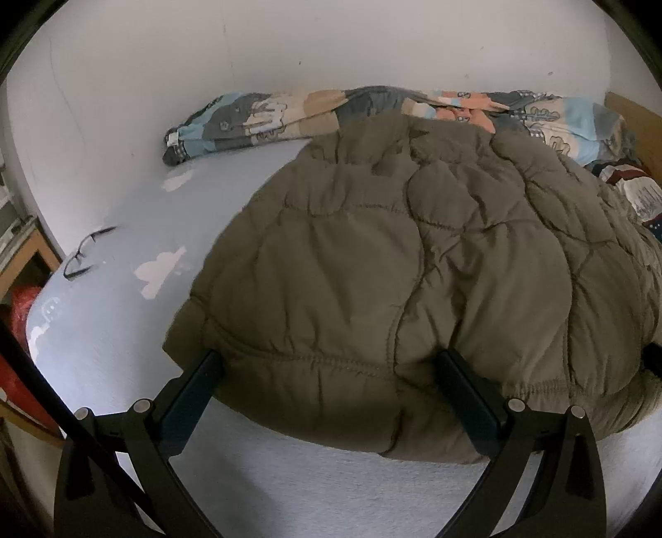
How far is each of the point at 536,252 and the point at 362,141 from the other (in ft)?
0.623

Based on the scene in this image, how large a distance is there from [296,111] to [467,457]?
793 millimetres

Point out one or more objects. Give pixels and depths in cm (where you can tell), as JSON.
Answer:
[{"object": "olive quilted jacket", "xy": [414, 265], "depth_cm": 12.3}, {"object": "bed", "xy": [104, 323]}]

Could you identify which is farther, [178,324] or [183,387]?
[178,324]

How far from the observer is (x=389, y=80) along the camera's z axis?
0.836 meters

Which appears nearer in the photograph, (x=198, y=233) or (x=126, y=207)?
(x=198, y=233)

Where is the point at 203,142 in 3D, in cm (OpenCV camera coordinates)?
(-40.9, -43.2, 67.0)

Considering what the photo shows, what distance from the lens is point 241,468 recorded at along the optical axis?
13.1cm

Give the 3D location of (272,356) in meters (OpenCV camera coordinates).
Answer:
(-0.025, 0.036, 0.108)

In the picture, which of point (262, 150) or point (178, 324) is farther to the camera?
point (262, 150)

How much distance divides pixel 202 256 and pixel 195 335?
21.9cm

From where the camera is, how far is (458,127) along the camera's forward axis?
0.212 m

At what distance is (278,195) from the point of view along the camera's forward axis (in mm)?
191

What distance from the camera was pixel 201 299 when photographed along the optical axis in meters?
0.128

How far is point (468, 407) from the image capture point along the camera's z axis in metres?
0.070

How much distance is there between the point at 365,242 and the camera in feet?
0.445

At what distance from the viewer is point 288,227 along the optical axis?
0.155 meters

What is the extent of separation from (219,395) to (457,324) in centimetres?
12.0
